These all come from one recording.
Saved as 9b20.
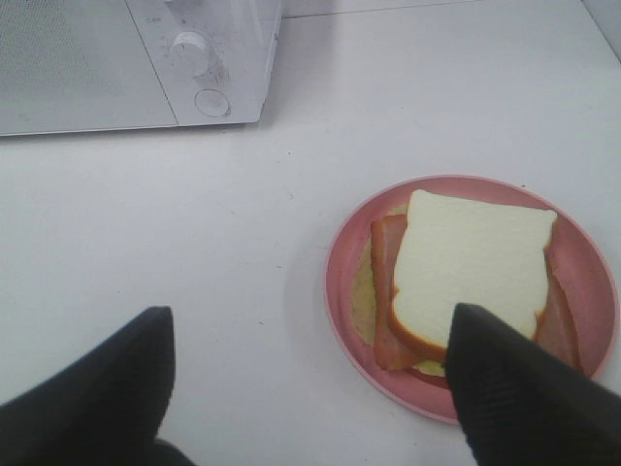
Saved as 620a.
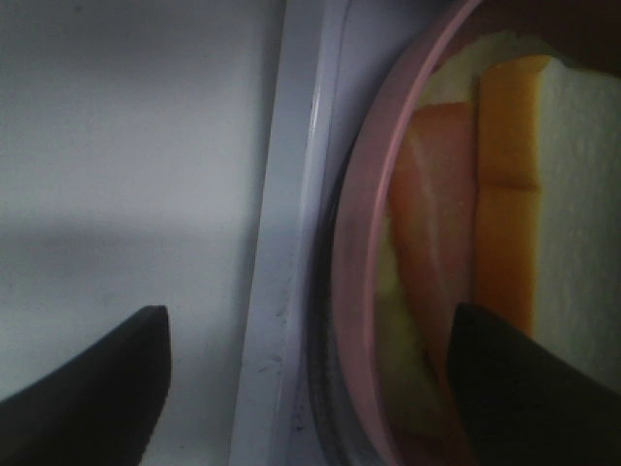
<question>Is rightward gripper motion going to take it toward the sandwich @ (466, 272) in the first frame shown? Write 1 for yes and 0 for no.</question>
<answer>1</answer>
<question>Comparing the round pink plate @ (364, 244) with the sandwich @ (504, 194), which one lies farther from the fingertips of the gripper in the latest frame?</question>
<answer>The sandwich</answer>
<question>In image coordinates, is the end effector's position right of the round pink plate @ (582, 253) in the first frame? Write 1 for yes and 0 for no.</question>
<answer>0</answer>
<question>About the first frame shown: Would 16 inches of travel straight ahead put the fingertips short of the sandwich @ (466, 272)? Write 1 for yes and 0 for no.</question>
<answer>0</answer>
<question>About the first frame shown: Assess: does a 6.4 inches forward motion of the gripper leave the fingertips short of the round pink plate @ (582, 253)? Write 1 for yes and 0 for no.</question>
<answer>1</answer>
